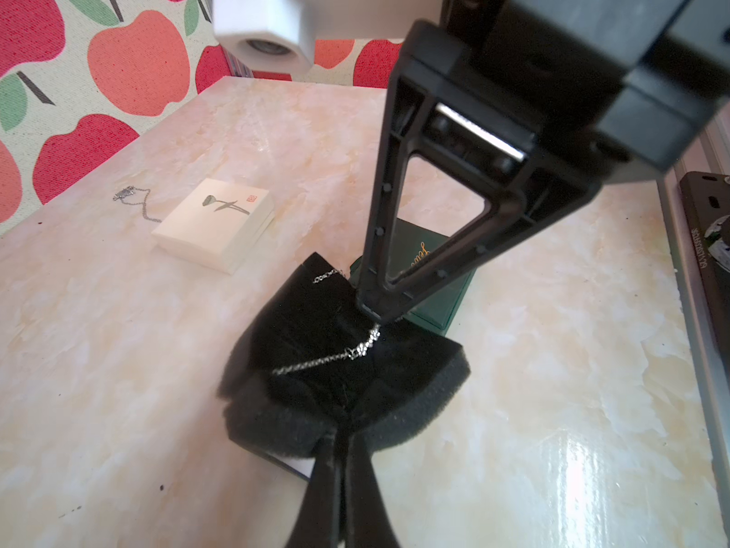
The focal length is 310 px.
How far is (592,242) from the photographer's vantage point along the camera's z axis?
292 millimetres

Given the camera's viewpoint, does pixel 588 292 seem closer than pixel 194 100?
Yes

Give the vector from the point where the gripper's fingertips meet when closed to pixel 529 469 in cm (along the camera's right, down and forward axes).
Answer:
(10.4, 6.0, 9.7)

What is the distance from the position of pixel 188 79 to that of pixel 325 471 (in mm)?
730

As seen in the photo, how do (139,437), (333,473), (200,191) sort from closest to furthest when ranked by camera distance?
(333,473) < (139,437) < (200,191)

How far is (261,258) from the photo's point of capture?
307 millimetres

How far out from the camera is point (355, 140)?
425 mm

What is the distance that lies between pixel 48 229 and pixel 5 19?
25.3cm

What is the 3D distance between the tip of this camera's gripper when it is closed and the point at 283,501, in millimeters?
131

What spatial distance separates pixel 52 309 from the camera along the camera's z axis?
284 mm

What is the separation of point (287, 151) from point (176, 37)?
368mm

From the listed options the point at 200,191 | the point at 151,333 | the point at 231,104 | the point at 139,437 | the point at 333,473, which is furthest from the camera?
the point at 231,104

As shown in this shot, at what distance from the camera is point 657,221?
0.301 meters

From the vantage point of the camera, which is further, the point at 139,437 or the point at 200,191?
the point at 200,191

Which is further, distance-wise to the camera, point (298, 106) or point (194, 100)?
point (194, 100)

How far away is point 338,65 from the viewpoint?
59.0cm

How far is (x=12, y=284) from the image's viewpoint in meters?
0.308

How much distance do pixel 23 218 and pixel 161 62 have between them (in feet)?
1.095

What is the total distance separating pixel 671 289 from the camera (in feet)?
0.850

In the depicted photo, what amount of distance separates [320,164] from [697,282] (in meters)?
0.375

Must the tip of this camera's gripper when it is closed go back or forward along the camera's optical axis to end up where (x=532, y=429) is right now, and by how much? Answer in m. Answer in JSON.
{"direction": "forward", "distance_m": 0.110}

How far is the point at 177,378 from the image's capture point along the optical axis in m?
0.236

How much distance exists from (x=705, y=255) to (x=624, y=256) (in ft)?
0.179

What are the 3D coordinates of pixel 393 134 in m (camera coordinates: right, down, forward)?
(0.007, -0.035, 0.082)

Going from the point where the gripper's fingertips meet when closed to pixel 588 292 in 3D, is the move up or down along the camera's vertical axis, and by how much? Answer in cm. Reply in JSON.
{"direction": "up", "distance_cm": 3.5}

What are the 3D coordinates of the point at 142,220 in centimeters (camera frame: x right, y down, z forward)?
(-27.5, -6.2, 35.7)

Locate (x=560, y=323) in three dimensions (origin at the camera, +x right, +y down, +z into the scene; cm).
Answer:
(14.8, 3.5, 24.7)
